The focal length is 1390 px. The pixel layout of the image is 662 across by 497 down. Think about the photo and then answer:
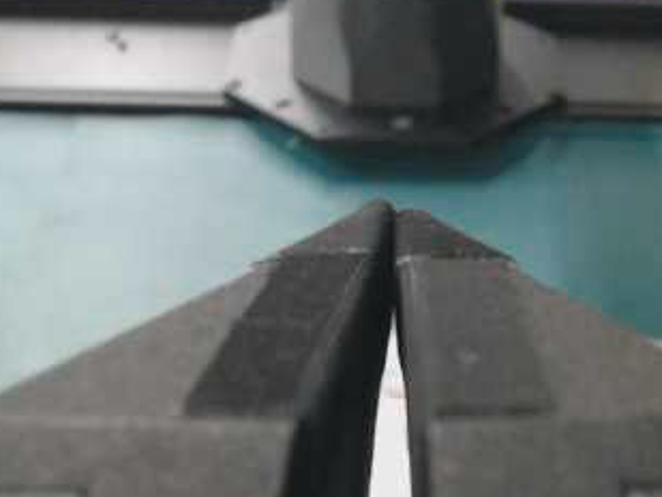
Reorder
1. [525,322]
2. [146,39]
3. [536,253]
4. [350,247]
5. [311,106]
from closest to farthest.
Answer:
[525,322], [350,247], [536,253], [311,106], [146,39]

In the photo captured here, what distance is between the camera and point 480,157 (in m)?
0.739

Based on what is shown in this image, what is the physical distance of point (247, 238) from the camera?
67.5cm

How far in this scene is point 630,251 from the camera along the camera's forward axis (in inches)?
26.16

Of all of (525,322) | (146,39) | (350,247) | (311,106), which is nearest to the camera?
(525,322)

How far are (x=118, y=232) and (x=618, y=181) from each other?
0.256 metres

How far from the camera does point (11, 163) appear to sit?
2.410ft

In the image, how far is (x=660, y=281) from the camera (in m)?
0.644

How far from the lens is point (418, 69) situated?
0.731m

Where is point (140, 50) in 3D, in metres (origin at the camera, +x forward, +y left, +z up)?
(0.857, 0.116, 0.121)

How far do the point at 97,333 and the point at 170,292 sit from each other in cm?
4.1

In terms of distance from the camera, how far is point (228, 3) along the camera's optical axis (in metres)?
0.896

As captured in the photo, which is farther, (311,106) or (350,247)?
(311,106)

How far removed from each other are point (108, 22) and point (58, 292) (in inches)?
11.85

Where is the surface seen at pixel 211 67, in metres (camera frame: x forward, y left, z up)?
(0.838, 0.072, 0.109)

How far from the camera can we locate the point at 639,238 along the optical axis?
0.673 meters

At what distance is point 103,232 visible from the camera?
0.681 metres

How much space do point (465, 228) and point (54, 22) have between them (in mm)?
346

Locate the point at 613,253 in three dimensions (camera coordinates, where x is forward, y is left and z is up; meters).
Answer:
(0.663, -0.136, -0.003)

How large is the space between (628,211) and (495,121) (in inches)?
3.50

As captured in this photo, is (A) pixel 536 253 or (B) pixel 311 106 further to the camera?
(B) pixel 311 106

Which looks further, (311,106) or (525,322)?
(311,106)

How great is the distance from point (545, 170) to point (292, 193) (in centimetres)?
13.4
